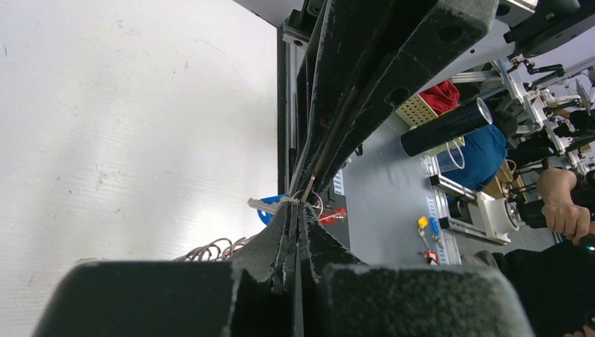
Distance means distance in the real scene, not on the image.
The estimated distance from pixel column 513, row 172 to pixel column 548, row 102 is 0.9 meters.
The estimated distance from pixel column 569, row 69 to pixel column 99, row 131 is 3.7 meters.
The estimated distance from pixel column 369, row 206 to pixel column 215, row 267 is 0.6 meters.
